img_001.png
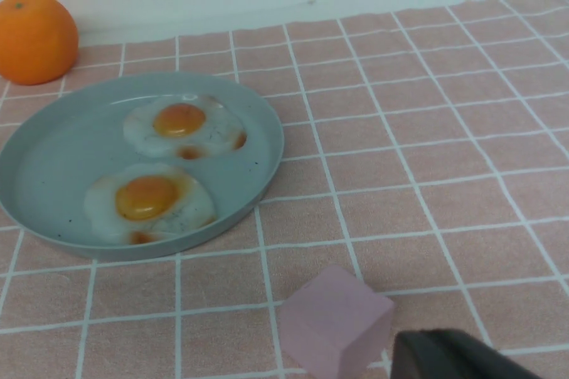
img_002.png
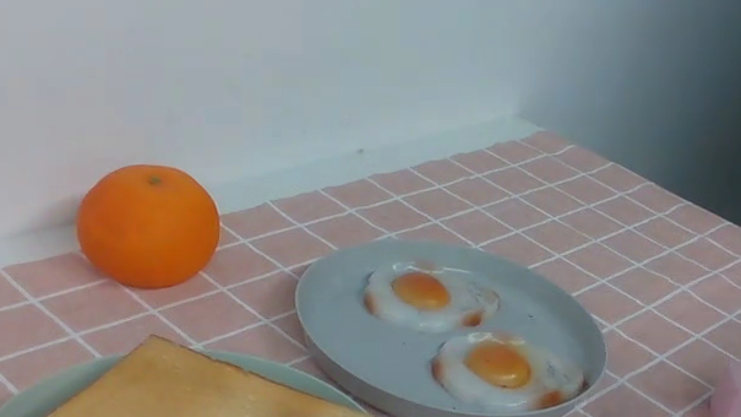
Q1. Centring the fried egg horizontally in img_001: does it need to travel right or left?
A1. right

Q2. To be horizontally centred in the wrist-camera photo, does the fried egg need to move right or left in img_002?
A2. left

